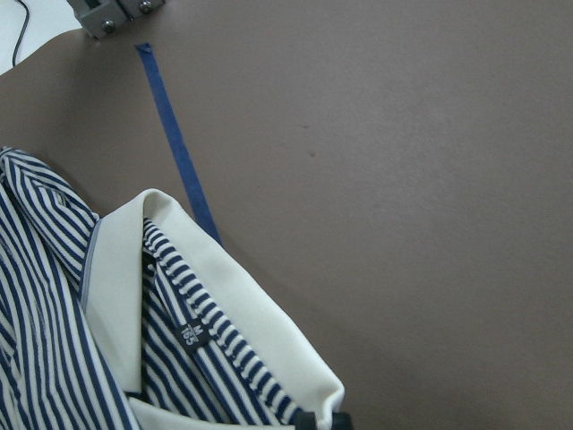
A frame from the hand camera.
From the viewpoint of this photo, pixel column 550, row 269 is 19.0 centimeters away.
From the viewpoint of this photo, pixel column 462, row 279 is 19.7 centimeters away.
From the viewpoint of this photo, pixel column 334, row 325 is 20.2 centimeters away.
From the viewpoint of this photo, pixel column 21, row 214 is 24.9 centimeters away.
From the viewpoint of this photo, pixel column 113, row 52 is 32.5 centimeters away.
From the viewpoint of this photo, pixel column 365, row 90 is 25.5 centimeters away.
